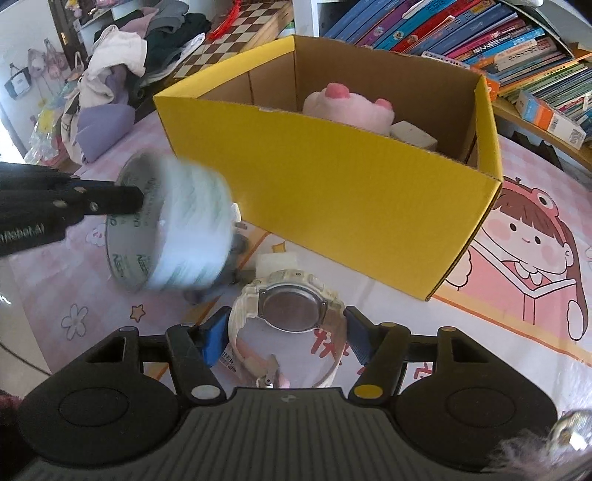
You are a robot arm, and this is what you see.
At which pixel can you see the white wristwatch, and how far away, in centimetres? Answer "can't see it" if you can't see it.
[288, 307], 14.2 cm

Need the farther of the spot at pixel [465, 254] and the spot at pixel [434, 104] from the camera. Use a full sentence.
In terms of distance to the camera, between the spot at pixel [465, 254] and the spot at pixel [434, 104] the larger belongs to the spot at pixel [434, 104].

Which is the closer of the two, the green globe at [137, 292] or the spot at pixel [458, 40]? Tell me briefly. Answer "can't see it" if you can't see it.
can't see it

